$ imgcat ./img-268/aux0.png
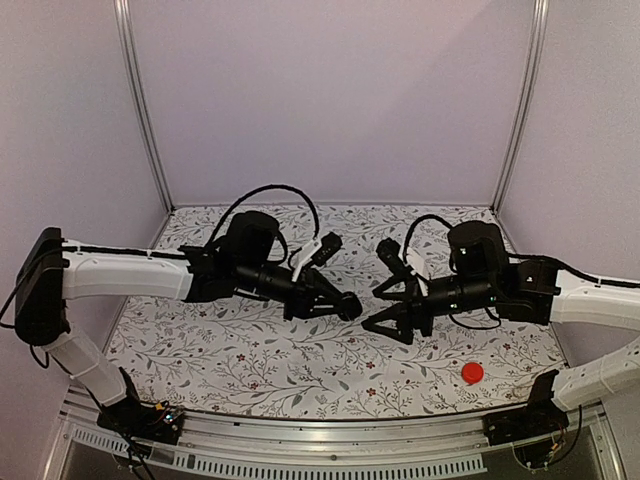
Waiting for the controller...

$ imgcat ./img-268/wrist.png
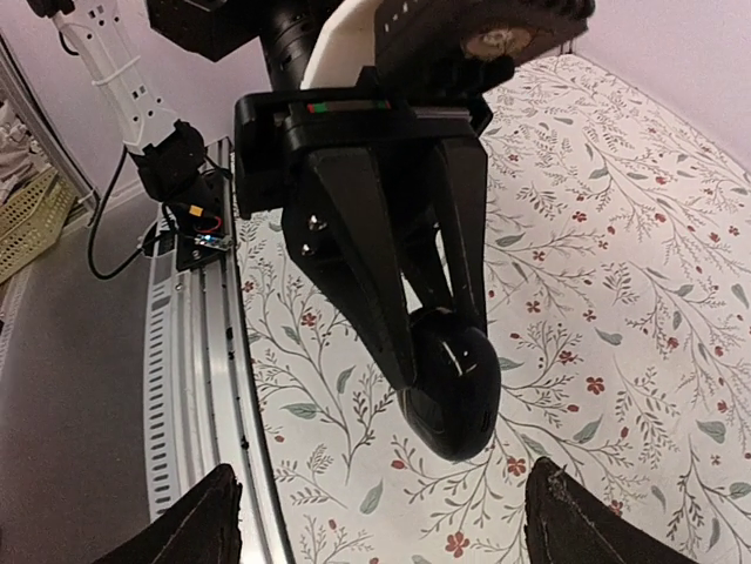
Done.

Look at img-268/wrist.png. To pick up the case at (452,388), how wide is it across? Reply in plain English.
Looks like 2.7 centimeters.
